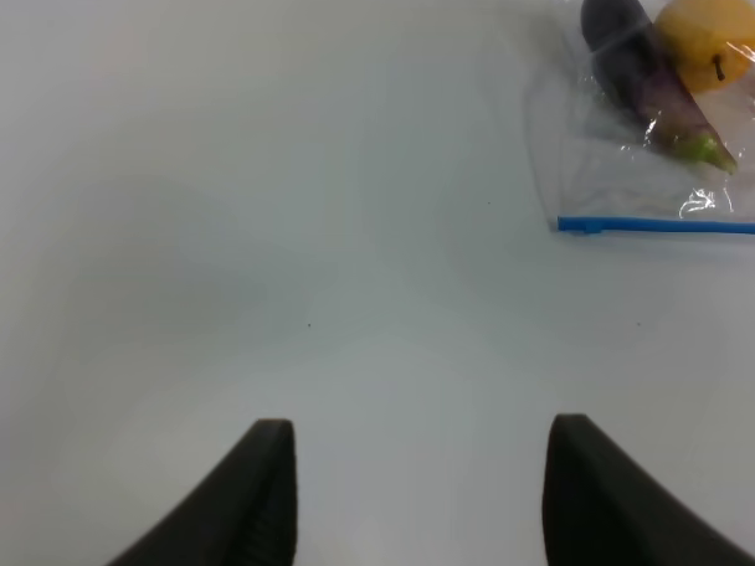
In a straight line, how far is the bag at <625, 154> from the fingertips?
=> 43.4 cm
